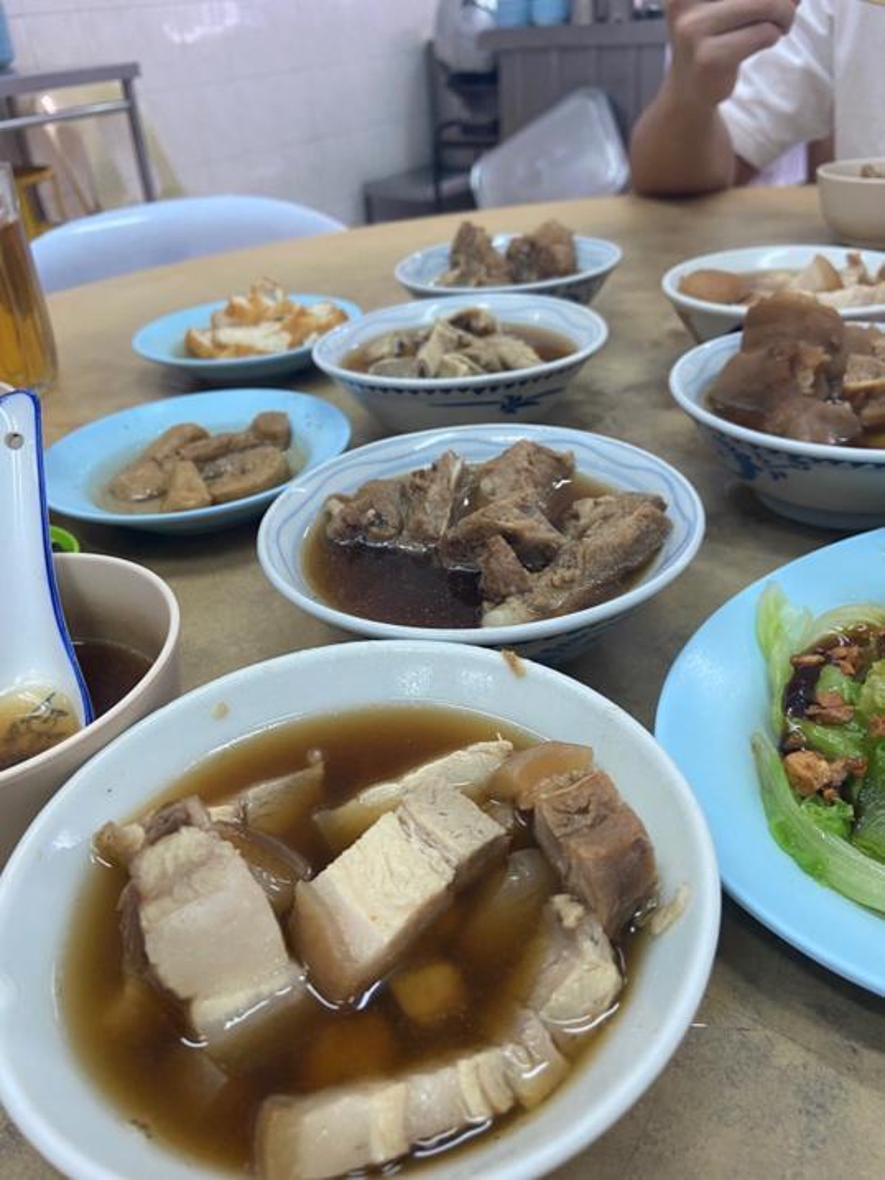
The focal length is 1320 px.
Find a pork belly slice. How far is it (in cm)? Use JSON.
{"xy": [458, 1078], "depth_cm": 27.1}
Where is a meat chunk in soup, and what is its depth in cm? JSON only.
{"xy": [206, 925], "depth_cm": 28.6}
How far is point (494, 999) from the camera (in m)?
0.294
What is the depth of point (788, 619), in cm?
38.2
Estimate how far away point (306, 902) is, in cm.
29.9
